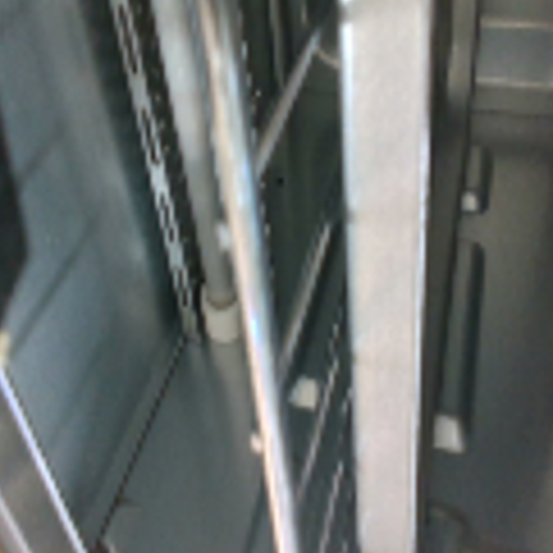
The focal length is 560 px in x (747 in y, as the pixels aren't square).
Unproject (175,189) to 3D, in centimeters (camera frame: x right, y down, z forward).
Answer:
(-3.4, -2.2, 18.9)

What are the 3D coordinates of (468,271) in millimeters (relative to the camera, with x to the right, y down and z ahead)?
(74, -1, 219)

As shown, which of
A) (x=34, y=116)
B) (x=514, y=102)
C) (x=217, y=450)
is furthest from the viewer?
(x=514, y=102)

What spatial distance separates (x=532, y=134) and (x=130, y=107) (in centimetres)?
18.4

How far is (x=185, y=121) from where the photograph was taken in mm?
174

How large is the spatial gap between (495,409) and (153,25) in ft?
0.462

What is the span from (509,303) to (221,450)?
112mm

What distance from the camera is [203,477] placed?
0.184 metres

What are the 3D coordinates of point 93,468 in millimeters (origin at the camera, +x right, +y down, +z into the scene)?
(-55, 43, 173)

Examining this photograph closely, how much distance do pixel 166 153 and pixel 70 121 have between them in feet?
0.121

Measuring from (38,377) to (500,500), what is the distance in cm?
13.3

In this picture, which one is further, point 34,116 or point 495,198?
point 495,198

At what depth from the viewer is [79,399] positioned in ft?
0.534

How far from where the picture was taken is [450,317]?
207mm

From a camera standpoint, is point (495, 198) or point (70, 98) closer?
point (70, 98)

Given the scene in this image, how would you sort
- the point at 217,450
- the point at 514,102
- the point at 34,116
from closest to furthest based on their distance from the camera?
the point at 34,116 < the point at 217,450 < the point at 514,102

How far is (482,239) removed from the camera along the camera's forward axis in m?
0.228

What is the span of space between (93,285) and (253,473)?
0.219ft

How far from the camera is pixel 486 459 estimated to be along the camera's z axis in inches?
6.97

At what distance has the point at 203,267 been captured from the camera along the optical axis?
0.676ft

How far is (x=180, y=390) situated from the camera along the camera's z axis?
20.3cm

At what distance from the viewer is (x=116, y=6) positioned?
0.159m

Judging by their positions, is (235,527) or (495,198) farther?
(495,198)
